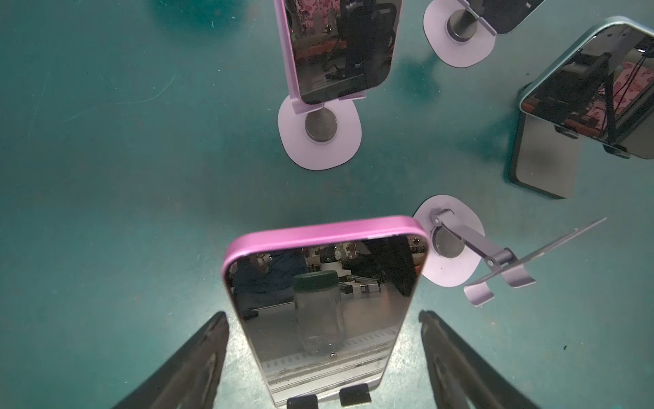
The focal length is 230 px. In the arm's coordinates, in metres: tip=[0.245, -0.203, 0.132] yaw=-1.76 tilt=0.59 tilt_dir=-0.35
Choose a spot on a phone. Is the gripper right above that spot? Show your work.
Phone: pixel (324, 307)
Going straight down, the gripper lands at: (320, 326)
Offset right in the picture ≈ 0.001 m
Offset up in the picture ≈ 0.009 m
Picture right, in the arm's axes = (cos(yaw), sin(yaw)) = (cos(-1.76), sin(-1.76)) = (-0.188, -0.982)
Picture up, in the arm's axes = (-sin(yaw), cos(yaw)) = (0.982, -0.188)
Move = offset right × picture right + offset up × picture up = 0.001 × (-0.188, -0.982) + 0.009 × (0.982, -0.188) = (0.009, -0.003) m
Goal = tip + move = (0.245, -0.203) + (0.009, -0.003) = (0.254, -0.206) m
Length of the move = √(0.009² + (-0.003)²) = 0.009 m
Lined up (within 0.02 m)? 0.009 < 0.02, so yes
